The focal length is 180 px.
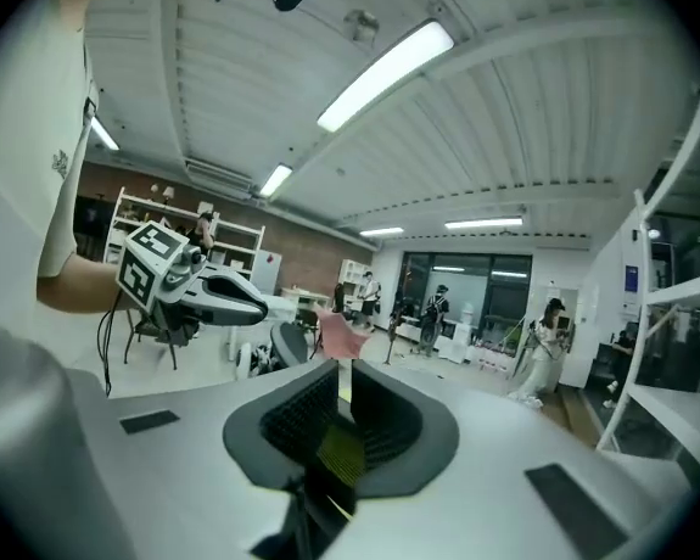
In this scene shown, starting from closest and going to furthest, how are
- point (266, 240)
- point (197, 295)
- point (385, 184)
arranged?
1. point (197, 295)
2. point (385, 184)
3. point (266, 240)

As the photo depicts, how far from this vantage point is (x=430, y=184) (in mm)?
2422

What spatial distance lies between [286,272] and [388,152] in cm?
370.3

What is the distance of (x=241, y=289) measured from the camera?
23.6cm

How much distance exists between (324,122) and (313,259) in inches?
154.45

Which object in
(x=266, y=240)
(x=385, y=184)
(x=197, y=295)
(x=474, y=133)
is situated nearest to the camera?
(x=197, y=295)

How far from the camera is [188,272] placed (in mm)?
187

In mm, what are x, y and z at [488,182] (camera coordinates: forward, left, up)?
(1930, -1853, 1279)

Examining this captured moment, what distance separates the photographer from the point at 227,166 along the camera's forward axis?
277.6 cm

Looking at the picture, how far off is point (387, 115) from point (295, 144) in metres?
1.329

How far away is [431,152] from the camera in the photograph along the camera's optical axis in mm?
1783

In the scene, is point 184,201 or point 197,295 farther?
point 184,201

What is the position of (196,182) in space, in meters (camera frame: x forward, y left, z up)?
(2.987, 3.346, 2.117)

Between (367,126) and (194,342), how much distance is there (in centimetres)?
344.3

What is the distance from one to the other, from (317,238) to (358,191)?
7.069ft

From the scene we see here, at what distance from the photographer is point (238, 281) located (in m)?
0.238

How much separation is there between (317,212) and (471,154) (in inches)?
151.93

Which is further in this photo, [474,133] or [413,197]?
[413,197]

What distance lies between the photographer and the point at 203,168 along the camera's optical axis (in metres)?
2.596

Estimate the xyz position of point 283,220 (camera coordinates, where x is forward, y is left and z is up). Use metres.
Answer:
(4.424, 1.721, 1.515)

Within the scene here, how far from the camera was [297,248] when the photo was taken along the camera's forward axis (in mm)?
4734

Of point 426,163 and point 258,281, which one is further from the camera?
point 258,281

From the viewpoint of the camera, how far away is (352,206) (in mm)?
3914
